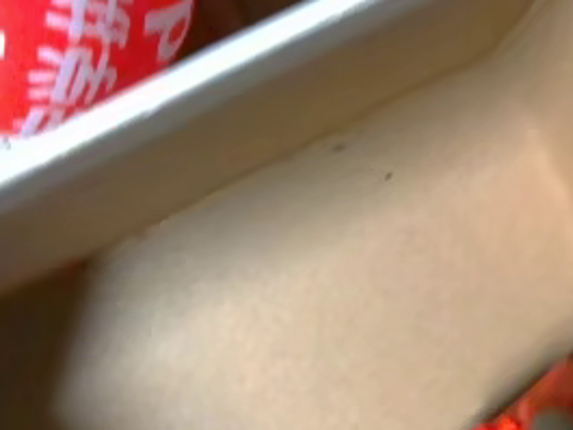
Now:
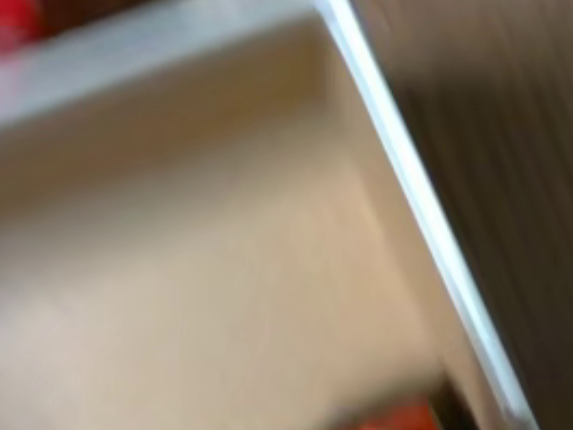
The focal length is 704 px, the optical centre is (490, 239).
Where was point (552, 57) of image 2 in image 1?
out of view
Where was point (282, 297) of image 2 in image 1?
[465, 282]
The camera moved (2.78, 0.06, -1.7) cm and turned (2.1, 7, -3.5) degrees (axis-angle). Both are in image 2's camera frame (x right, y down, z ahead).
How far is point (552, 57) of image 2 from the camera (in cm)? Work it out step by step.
Match in image 1: out of view, so can't triangulate
Estimated depth ≈ 20.3 cm
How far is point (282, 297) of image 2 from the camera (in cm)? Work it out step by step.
Match in image 1: (465, 282)
Lens distortion: small
With the camera's turn undone = (465, 282) rotated by (-2.1, -7, 3.5) degrees = (374, 304)
Shift in x = 374 − 282 = 92 px
Pixels from centre = 374 − 490 = -116 px
Depth = (focal length × move right − pixels from centre × move ahead) ÷ shift = (704 × 2.78 − (-116) × (-1.7)) ÷ 92 = (1957.12 − 197.2) ÷ 92 = 1759.92 ÷ 92 = 19.1 cm
